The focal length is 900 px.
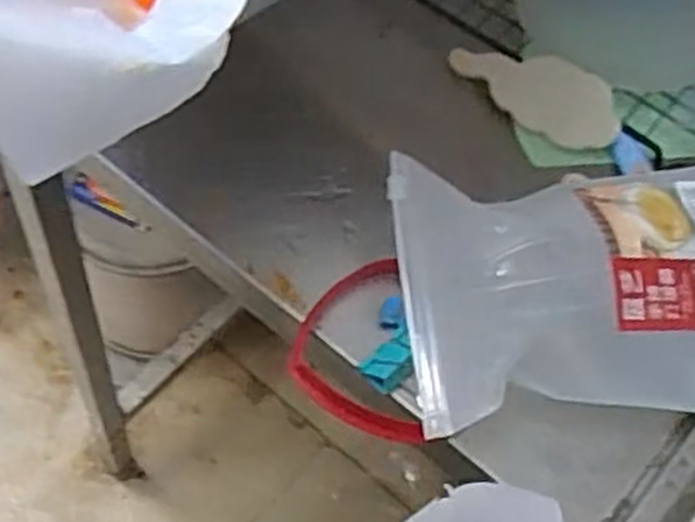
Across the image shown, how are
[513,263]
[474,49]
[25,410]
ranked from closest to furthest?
[513,263]
[474,49]
[25,410]

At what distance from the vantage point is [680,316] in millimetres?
421

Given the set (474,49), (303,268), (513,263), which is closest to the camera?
(513,263)

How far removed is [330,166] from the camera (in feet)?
1.65

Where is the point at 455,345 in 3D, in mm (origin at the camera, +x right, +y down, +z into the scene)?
(46, 37, 407)

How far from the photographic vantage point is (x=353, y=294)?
1.506 feet

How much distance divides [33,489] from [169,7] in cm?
104.9

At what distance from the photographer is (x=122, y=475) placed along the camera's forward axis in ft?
4.13

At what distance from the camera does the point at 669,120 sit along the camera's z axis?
0.53 meters

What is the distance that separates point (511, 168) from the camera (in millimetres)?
515

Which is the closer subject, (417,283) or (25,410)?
(417,283)

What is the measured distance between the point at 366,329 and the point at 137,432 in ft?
3.00

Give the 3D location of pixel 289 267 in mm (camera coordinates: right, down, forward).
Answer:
(-31, 4, 466)

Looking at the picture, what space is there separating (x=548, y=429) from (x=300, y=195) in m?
0.17

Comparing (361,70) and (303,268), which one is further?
(361,70)

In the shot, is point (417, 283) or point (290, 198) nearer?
point (417, 283)

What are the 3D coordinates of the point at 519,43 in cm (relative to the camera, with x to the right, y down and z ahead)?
(9.5, -12.4, 53.8)

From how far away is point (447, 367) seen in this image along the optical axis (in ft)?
1.34

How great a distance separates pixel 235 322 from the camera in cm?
129.4

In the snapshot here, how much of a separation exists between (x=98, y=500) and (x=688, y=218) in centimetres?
100.5

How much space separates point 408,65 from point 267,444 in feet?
2.82

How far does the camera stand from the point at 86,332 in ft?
2.61
